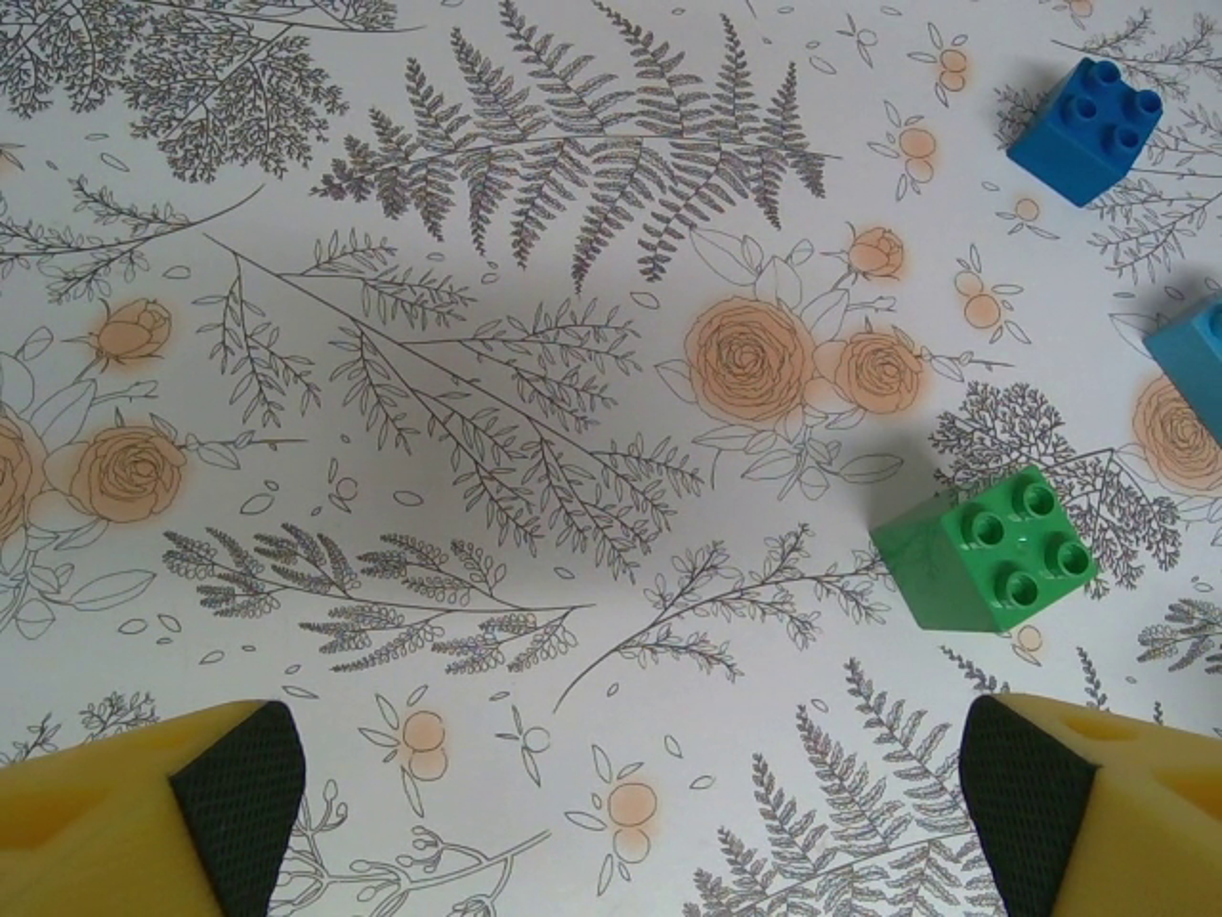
Q: How far is the green brick at (991,547) to the blue brick at (1087,128)?
(A) 32.8 cm
(B) 6.8 cm
(C) 14.9 cm
(D) 3.1 cm
A: C
